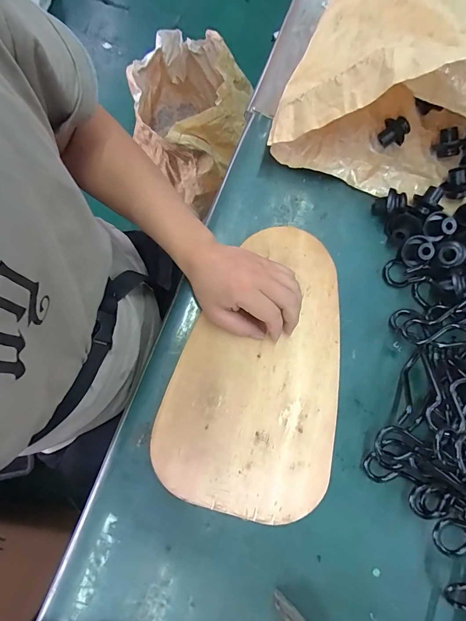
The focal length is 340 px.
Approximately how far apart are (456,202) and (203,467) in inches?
18.82

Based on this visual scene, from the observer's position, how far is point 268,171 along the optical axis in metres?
0.48

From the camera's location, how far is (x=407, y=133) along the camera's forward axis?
0.47 m

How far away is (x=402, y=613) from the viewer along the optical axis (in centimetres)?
38.4

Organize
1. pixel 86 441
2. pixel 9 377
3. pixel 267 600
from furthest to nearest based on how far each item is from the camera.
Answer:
pixel 86 441 → pixel 267 600 → pixel 9 377

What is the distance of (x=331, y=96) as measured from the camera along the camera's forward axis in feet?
1.31

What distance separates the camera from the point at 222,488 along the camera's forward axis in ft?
1.32

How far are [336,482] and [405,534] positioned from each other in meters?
0.09

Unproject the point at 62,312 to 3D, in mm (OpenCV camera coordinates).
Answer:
(-150, 2, 302)

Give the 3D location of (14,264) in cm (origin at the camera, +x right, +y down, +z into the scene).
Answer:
(-14.7, -3.1, 23.0)

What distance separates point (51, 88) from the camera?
267mm

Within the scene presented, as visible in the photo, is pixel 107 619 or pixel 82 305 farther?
pixel 107 619

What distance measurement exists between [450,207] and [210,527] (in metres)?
0.52

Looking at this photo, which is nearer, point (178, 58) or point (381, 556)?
point (381, 556)

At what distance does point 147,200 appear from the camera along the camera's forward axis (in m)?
0.40

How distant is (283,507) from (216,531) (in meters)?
0.09

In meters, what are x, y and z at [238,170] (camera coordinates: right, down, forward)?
(0.007, -0.197, 0.481)

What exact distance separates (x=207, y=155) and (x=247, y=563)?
656 millimetres

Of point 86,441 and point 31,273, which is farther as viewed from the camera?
point 86,441

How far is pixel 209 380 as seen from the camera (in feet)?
1.39

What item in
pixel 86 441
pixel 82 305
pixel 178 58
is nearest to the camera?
pixel 82 305

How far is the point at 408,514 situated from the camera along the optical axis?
397mm

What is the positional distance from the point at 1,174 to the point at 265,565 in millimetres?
463
